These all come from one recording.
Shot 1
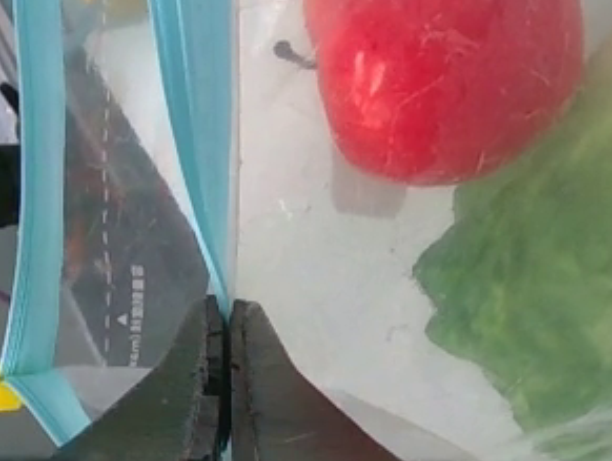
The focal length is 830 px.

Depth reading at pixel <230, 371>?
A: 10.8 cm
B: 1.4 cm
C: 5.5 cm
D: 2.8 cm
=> A
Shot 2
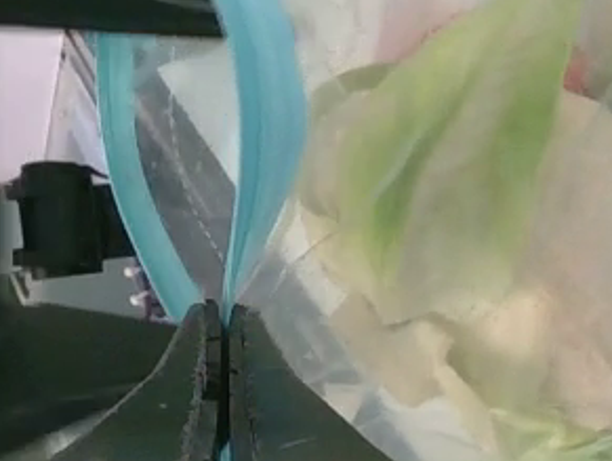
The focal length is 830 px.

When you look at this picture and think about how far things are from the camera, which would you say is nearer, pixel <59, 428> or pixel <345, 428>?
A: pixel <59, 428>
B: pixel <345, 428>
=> B
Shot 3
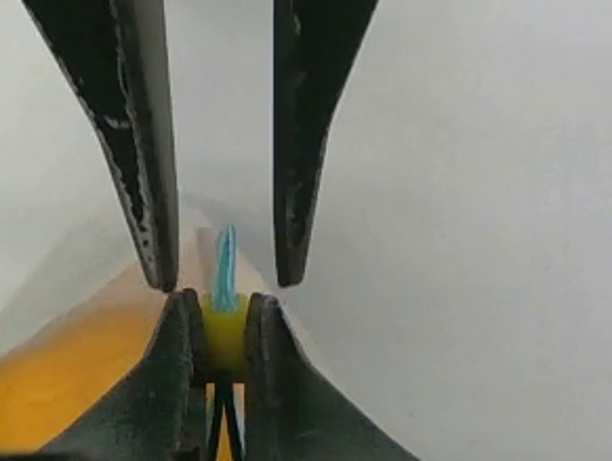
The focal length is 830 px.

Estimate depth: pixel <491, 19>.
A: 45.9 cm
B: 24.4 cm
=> A
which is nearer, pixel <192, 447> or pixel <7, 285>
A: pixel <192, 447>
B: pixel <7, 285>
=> A
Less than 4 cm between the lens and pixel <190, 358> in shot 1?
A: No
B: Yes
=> A
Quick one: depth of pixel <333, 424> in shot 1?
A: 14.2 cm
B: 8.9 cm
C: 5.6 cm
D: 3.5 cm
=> B
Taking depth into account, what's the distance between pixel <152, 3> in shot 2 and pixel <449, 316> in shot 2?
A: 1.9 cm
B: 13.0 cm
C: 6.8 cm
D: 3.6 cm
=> B
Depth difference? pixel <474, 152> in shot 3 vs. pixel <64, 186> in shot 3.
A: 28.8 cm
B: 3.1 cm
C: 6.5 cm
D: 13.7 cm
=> C
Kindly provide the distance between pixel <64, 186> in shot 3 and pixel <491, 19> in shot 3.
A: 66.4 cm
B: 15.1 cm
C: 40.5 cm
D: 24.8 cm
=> D
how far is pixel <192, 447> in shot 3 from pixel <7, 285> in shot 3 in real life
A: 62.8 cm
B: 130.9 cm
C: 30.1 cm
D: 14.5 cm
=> C
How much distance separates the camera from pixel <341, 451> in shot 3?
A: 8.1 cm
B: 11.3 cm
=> A
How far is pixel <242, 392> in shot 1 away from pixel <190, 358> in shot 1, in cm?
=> 1.3 cm
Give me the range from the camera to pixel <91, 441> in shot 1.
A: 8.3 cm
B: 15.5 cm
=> A
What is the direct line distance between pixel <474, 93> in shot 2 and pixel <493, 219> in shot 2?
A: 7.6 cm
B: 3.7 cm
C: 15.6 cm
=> B
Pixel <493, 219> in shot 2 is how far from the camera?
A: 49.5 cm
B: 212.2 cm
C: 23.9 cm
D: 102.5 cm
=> C
